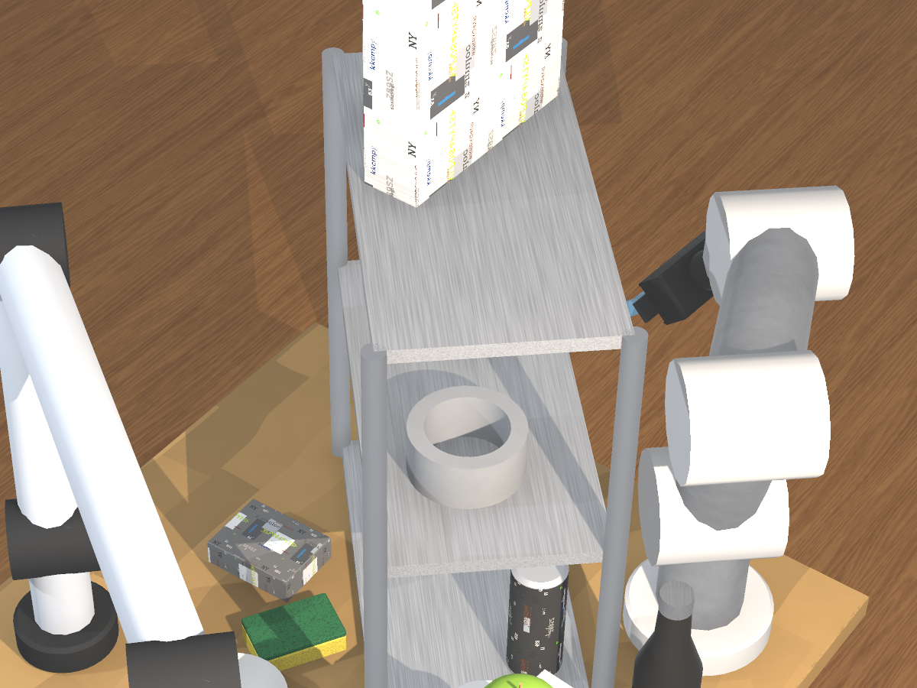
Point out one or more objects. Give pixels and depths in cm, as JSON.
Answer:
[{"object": "box", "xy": [269, 550], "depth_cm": 223.0}, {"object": "sponge", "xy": [295, 632], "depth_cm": 215.2}]

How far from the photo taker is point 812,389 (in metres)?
1.895

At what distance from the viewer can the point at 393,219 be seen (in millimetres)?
1873

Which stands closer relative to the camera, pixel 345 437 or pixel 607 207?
pixel 345 437

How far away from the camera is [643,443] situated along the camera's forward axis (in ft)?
10.908

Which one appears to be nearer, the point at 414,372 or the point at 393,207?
the point at 393,207

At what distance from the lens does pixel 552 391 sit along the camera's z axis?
6.813 feet

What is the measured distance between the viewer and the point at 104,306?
353.5cm

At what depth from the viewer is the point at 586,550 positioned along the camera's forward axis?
1.925 meters

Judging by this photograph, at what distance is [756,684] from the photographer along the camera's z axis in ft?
7.052

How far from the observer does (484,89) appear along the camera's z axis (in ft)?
6.218

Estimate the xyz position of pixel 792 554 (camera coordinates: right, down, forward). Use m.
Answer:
(0.466, 0.293, 3.161)

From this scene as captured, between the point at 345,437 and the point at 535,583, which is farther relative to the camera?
the point at 345,437

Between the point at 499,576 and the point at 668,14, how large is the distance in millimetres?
2168

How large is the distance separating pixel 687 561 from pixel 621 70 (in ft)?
6.881

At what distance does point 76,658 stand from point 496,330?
0.612 metres

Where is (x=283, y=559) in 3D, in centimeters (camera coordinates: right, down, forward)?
(-17.2, 21.1, 222.1)

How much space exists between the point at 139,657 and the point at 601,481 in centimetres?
79.9
